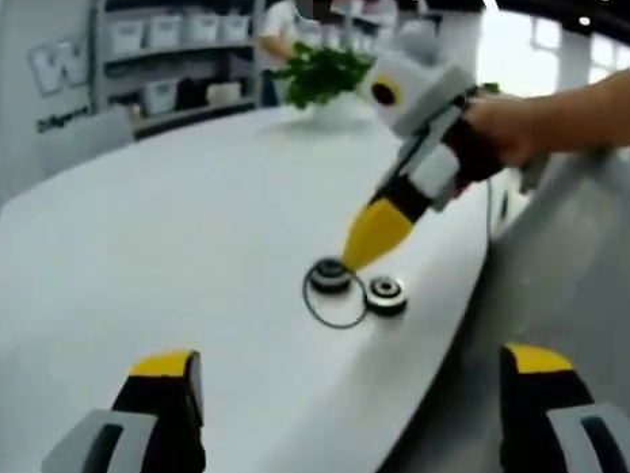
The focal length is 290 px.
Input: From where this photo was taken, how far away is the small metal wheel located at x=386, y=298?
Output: About 25.1 centimeters.
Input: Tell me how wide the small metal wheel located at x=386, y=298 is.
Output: About 3.5 centimeters.
